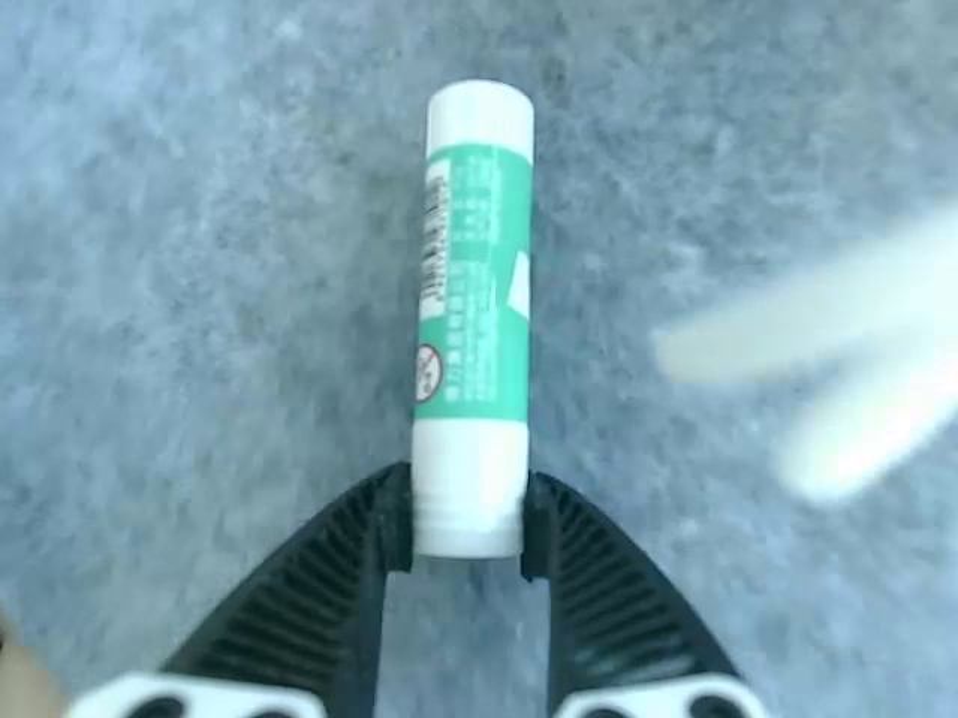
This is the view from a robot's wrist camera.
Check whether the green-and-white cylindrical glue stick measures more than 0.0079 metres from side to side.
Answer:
yep
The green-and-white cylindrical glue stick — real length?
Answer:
~0.081 metres
